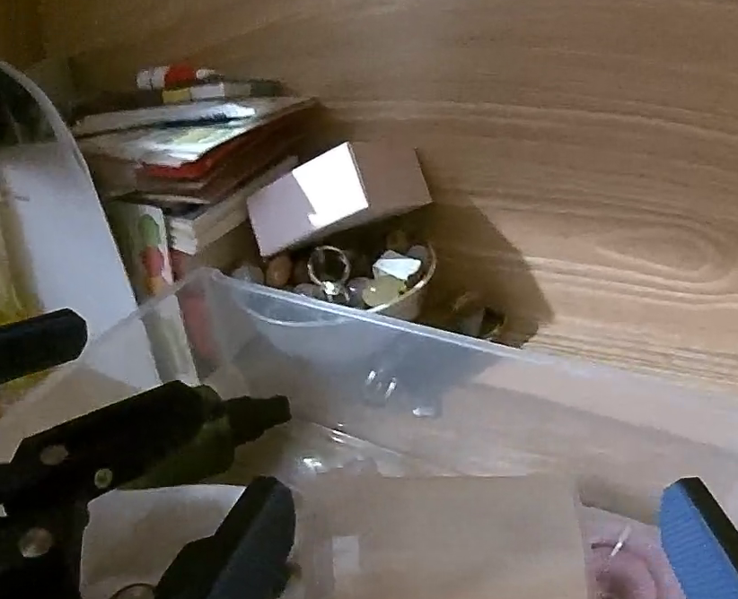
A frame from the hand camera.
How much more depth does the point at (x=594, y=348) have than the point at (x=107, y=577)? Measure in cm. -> 15.6 centimeters
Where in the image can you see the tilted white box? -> (x=327, y=197)
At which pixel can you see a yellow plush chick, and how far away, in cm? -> yellow plush chick not found
